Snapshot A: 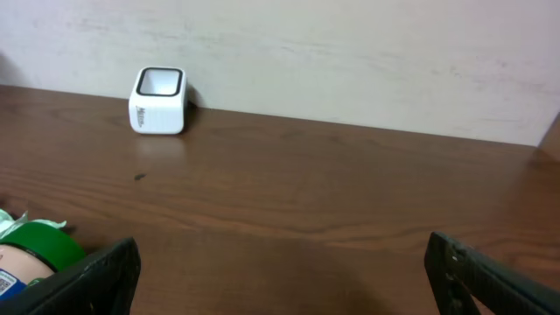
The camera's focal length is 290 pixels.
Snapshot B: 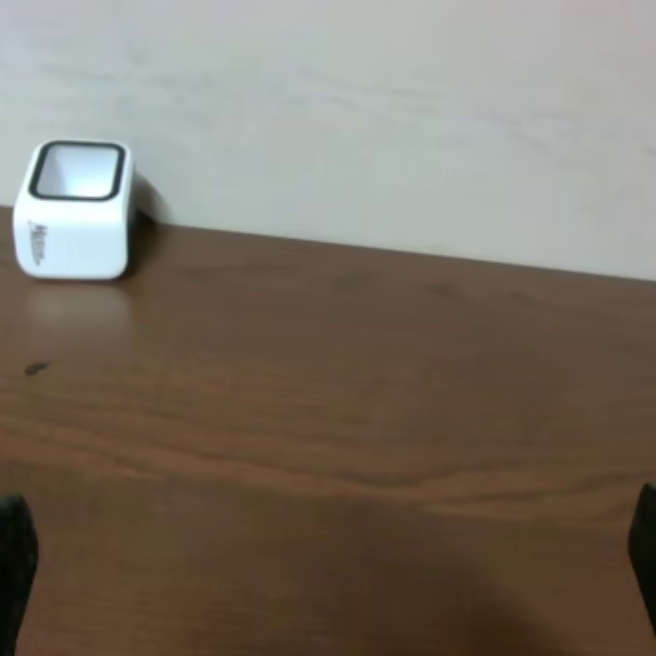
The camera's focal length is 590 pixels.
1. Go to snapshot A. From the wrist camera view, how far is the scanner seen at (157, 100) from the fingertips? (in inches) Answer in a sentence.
Measured from the fingertips, the scanner seen at (157, 100) is 16.9 inches away.
